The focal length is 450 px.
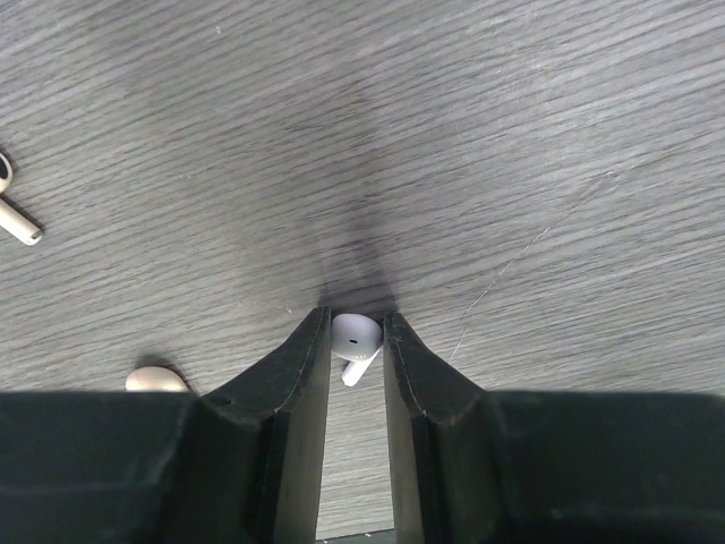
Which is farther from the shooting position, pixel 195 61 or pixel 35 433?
pixel 195 61

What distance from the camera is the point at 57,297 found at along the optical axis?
0.150 meters

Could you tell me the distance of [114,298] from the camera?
0.149 metres

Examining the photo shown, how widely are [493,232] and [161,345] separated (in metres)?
0.121

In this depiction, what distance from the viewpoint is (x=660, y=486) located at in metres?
0.029

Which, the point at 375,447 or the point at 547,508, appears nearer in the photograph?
the point at 547,508

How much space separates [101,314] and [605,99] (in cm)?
16.9

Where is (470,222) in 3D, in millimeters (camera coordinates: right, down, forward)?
(31, -14, 131)

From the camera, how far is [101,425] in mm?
32

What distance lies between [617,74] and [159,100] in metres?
0.118

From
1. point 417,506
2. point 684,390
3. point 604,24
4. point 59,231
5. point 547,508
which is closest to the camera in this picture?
point 547,508

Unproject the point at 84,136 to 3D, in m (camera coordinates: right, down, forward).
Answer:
(-0.078, -0.038, 0.122)

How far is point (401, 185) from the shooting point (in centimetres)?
12.6

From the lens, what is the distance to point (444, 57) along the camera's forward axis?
0.109 meters

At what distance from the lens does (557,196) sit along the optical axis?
0.413 ft

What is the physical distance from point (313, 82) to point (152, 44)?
4.1cm

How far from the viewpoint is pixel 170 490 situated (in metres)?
0.034
